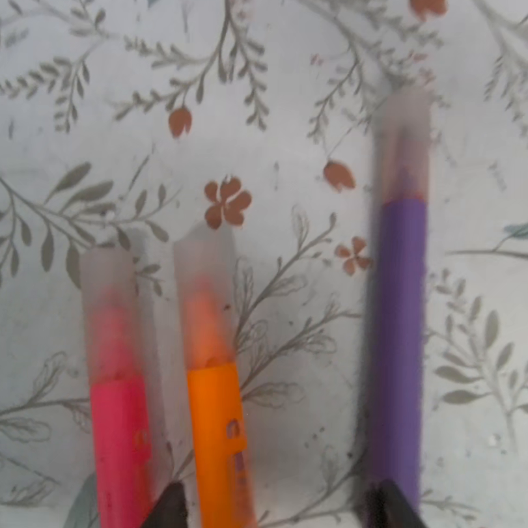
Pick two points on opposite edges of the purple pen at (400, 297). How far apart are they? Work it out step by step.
Real size ≈ 1.4 cm
Edge pixels: (375, 297), (423, 298)
Apparent size = √((423 − 375)² + (298 − 297)²) = 48 px
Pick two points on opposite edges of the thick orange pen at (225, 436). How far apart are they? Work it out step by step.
Real size ≈ 1.5 cm
Edge pixels: (193, 440), (245, 435)
Apparent size = √((245 − 193)² + (440 − 435)²) = 52 px
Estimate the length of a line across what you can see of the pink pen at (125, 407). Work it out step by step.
Real size ≈ 1.5 cm
Edge pixels: (91, 410), (145, 406)
Apparent size = √((145 − 91)² + (410 − 406)²) = 54 px
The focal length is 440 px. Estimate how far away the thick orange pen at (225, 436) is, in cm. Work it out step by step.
Depth = focal length × real size ÷ apparent size = 440 × 1.5 ÷ 52 = 12.7 cm
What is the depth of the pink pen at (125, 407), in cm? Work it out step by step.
Depth = focal length × real size ÷ apparent size = 440 × 1.5 ÷ 54 = 12.2 cm
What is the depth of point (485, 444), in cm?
13.7
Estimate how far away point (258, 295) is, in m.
0.140
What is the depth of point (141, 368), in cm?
13.0
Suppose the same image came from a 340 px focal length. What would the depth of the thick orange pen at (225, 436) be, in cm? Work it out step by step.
Depth = focal length × real size ÷ apparent size = 340 × 1.5 ÷ 52 = 9.8 cm
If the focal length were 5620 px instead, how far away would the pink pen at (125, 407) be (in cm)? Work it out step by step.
Depth = focal length × real size ÷ apparent size = 5620 × 1.5 ÷ 54 = 156.1 cm
